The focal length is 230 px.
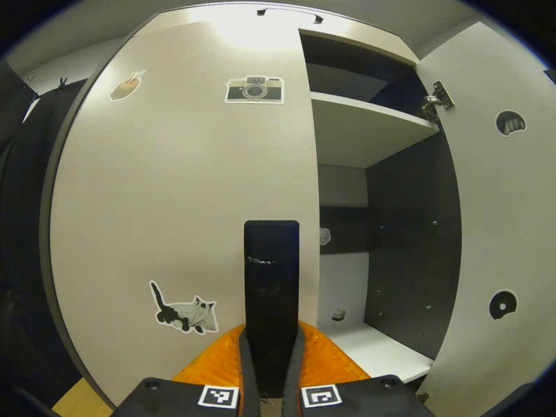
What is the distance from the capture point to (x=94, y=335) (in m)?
0.117

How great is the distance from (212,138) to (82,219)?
132 mm

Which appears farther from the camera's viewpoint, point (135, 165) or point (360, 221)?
point (360, 221)

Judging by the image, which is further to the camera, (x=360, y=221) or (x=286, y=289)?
(x=360, y=221)

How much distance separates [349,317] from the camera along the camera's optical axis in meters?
0.439

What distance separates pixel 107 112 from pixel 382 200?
0.469m

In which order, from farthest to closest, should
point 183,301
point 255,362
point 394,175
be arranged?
point 394,175 > point 183,301 > point 255,362

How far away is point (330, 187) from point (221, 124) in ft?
1.131

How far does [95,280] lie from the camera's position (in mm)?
128

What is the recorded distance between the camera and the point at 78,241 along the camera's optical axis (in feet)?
0.426

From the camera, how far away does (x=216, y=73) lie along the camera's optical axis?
16.9cm

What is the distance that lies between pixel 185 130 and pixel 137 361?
0.225 meters

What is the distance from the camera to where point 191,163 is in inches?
5.98

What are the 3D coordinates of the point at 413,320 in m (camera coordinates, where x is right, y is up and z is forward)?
(0.235, -0.210, 0.289)

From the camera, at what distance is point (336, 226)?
1.506ft

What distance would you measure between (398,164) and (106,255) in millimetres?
449

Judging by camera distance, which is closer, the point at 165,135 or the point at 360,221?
the point at 165,135

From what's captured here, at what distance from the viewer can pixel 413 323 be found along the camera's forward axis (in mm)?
285

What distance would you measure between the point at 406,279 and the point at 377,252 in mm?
109

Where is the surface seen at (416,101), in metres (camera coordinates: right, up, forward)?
(0.230, 0.205, 0.282)

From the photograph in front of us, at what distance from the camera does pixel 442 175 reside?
265 millimetres

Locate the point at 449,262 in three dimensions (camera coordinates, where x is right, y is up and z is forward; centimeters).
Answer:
(24.2, -7.9, 24.1)

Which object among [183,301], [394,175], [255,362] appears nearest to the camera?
[255,362]
